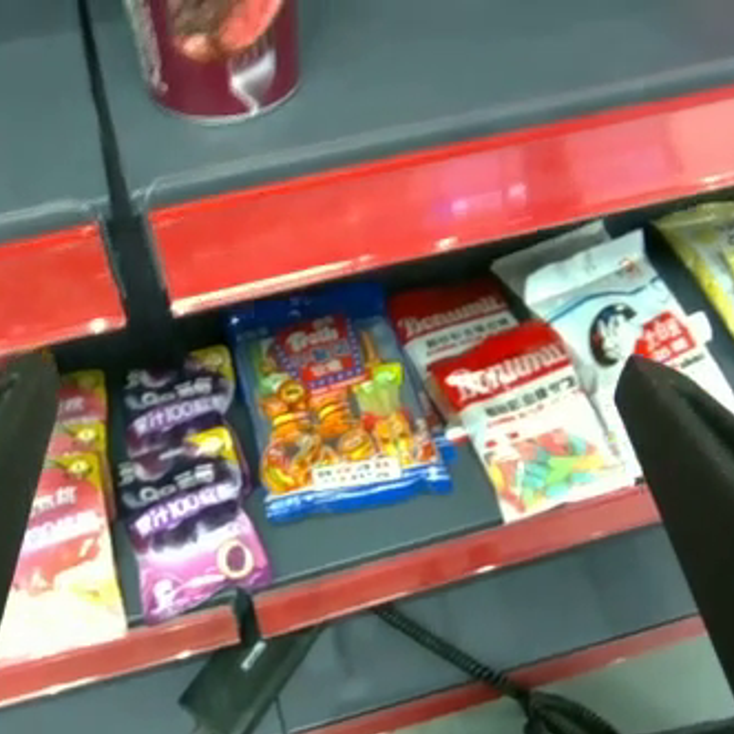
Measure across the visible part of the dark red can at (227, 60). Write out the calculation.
True size ≈ 6.1 cm
Opposite edges: (142, 60), (297, 60)
Size in pixels = 297 - 142 = 155 px
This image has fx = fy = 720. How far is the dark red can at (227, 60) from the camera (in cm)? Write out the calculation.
Depth = focal length * true size / size in pixels = 720 * 6.1 / 155 = 28.3 cm
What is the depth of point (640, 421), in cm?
11.8
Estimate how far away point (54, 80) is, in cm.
31.9
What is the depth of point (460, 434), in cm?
66.8
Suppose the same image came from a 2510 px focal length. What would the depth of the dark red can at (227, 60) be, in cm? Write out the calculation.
Depth = focal length * true size / size in pixels = 2510 * 6.1 / 155 = 98.8 cm
